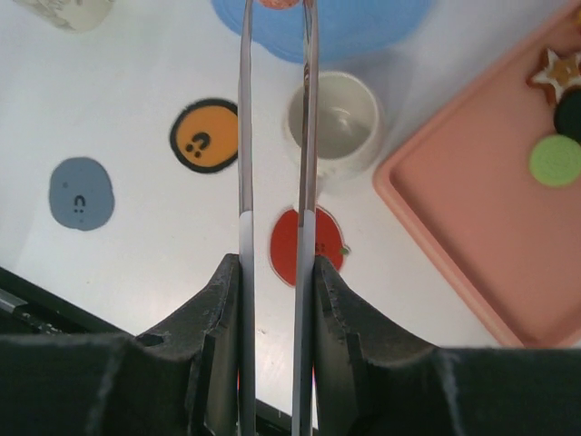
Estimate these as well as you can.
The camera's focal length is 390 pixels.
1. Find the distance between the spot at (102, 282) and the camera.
approx. 0.446 m
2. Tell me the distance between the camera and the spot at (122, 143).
approx. 0.445 m
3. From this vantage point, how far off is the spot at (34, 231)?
approx. 0.460 m
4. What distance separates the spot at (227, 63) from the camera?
approx. 0.427 m
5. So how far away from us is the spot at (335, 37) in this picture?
approx. 0.400 m
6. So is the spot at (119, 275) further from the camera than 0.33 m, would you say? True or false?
true
